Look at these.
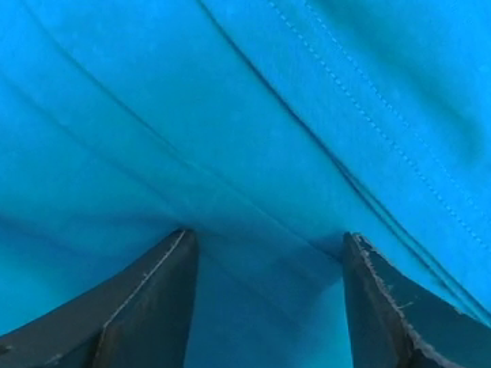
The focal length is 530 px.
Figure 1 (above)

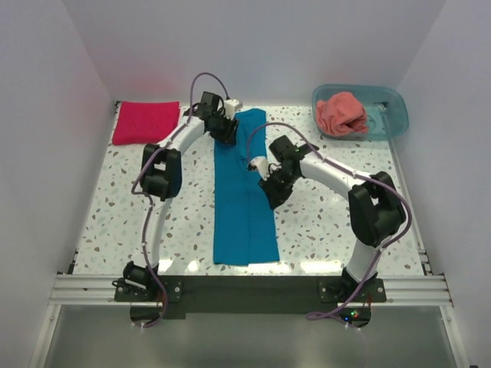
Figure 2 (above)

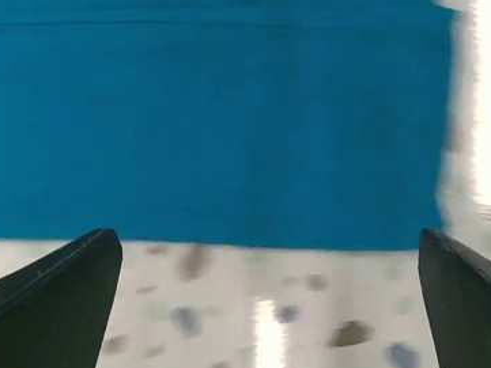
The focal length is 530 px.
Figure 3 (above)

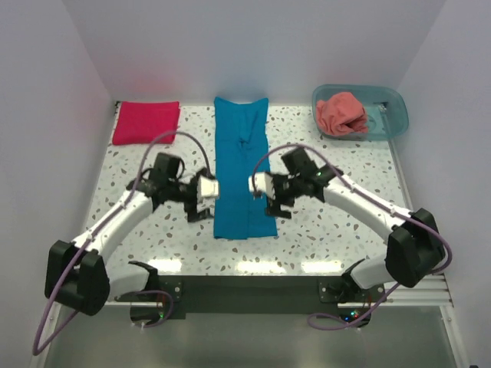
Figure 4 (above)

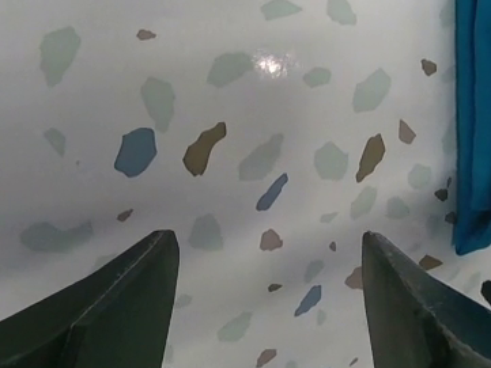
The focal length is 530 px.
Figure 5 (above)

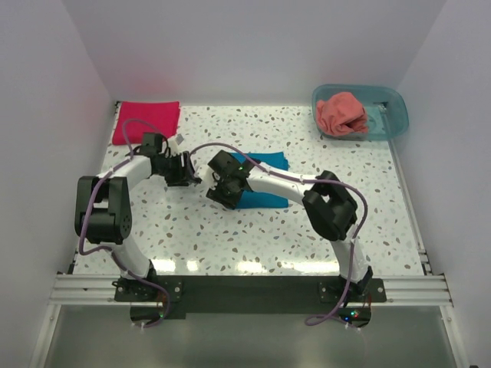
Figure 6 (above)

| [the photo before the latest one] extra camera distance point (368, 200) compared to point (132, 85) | 65 millimeters |
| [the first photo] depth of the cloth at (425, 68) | 150 millimeters |
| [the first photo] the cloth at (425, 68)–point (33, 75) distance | 108 millimeters |
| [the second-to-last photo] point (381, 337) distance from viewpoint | 117 millimeters |
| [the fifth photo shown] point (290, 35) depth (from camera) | 172 millimeters |
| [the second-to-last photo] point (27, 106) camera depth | 143 millimeters |
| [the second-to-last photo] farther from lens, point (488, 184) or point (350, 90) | Point (488, 184) |
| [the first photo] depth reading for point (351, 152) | 152 millimeters |
